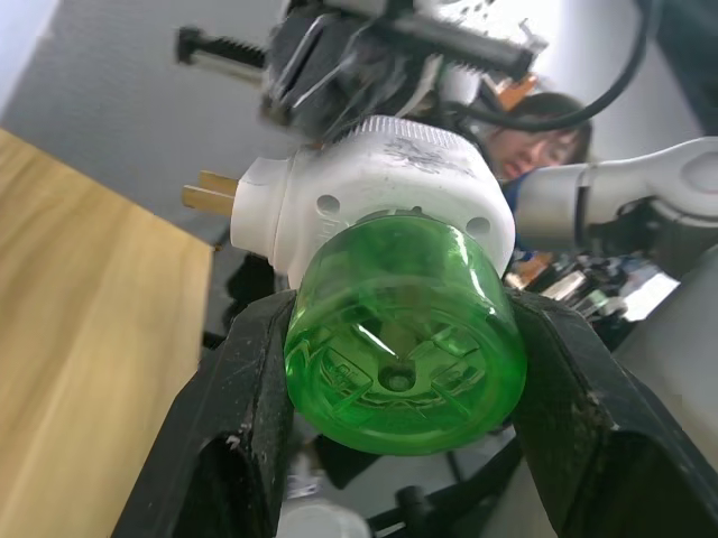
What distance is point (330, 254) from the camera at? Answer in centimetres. 9.0 cm.
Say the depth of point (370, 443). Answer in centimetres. 8.5 cm.
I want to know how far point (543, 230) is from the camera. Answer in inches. 12.6 in.
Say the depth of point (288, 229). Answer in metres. 0.118 m.
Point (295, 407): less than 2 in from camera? No.
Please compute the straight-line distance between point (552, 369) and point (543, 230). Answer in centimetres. 27.4 cm.
